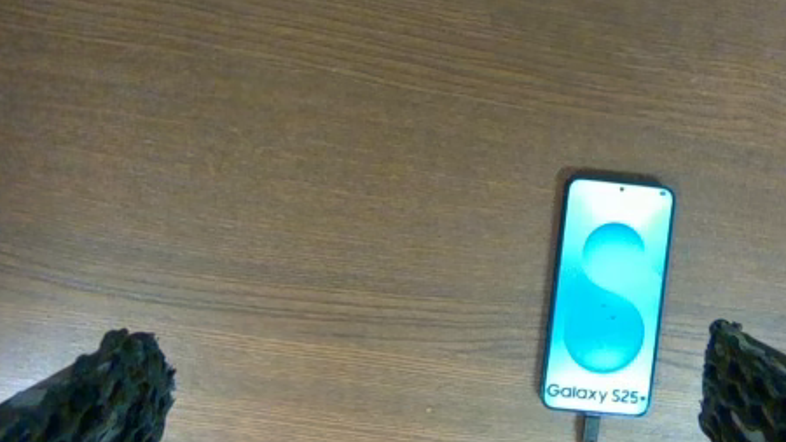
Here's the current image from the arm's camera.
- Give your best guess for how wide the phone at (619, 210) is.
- I'd put it at 2.9 in.
